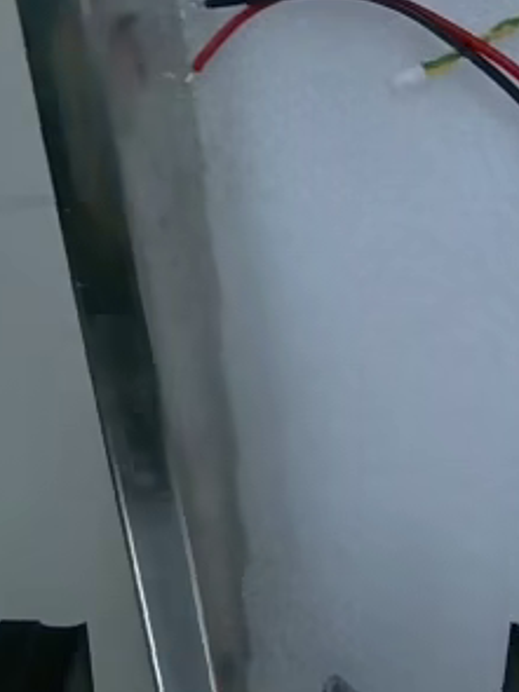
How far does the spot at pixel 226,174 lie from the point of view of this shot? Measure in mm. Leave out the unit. 168
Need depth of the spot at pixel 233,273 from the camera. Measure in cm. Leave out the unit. 17.4
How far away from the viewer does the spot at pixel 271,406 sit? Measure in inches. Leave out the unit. 7.2
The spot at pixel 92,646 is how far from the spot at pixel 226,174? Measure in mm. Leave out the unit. 114
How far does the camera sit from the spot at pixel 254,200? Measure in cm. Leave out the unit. 16.9
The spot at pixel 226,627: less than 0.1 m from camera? no
